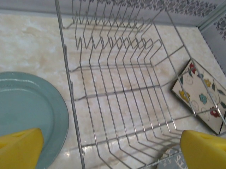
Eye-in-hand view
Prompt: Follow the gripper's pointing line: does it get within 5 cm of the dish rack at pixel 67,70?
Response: nope

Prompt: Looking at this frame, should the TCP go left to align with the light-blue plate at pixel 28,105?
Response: yep

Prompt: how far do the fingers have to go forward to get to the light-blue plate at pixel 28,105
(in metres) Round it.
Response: It's 0.18 m.

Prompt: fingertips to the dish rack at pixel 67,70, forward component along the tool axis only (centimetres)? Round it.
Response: 17 cm in the pointing direction.

